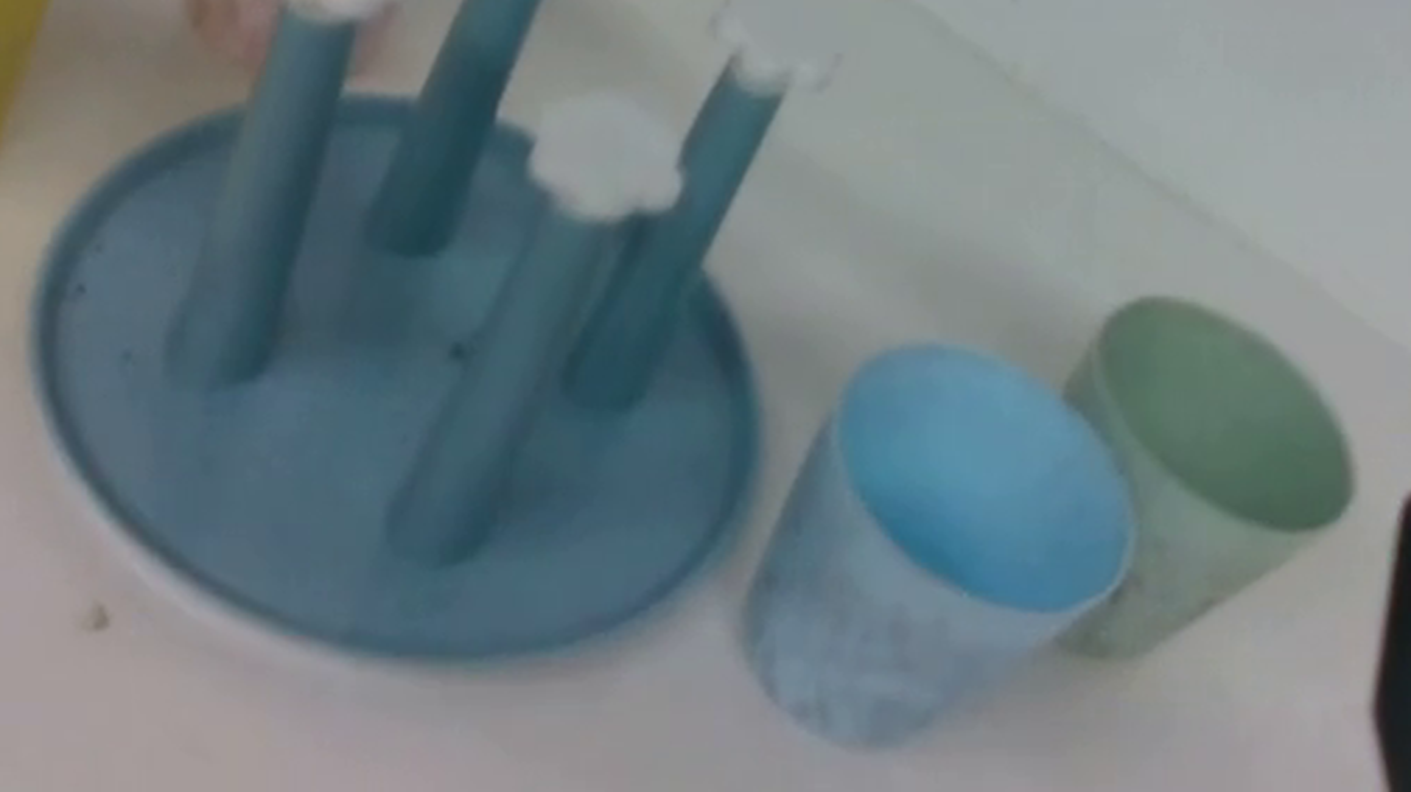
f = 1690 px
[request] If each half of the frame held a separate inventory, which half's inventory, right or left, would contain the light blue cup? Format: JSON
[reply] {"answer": "right"}
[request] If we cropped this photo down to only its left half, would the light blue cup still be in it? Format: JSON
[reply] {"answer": "no"}
